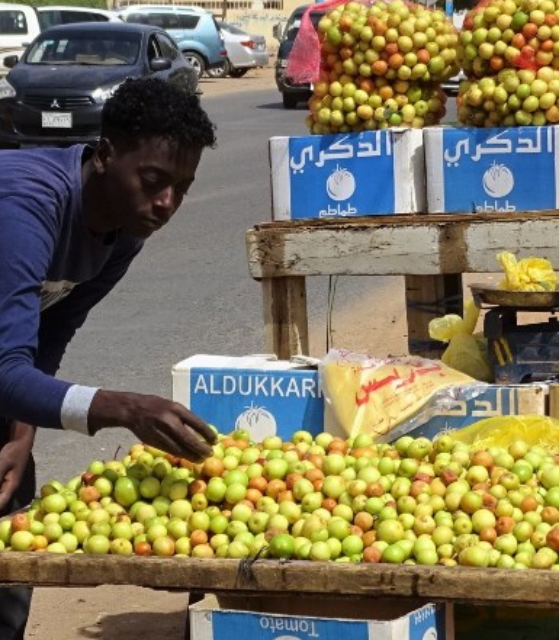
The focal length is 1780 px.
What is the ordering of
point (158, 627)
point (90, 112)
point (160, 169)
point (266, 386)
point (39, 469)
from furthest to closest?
point (90, 112) → point (39, 469) → point (158, 627) → point (266, 386) → point (160, 169)

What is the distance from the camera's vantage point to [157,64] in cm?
2331

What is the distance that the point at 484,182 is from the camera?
565 centimetres

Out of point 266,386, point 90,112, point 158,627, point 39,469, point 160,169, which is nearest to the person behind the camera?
point 160,169

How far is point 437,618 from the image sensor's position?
3.88m

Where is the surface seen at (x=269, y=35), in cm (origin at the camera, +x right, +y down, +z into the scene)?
(-43, -1216, 7653)

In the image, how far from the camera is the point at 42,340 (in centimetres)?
451

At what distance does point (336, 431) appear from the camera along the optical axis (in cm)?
499

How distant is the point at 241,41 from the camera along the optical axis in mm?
44802

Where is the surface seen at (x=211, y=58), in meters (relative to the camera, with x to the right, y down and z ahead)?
(-1.64, -6.28, 43.08)

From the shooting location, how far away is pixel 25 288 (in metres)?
3.89

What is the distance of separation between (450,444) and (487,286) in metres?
1.16

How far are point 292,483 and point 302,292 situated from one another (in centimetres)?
185

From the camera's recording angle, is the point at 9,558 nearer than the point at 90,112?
Yes

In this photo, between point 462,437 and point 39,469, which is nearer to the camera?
point 462,437

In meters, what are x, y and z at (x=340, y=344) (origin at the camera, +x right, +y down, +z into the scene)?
(0.38, 0.15, 11.00)

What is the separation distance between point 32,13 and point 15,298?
111ft

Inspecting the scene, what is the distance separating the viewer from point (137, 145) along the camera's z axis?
13.0 ft

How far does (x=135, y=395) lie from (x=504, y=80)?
222 centimetres

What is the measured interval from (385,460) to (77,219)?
944 millimetres

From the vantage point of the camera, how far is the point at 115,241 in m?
4.23

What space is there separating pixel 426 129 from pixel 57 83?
16.5 meters

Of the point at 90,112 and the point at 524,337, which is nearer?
the point at 524,337
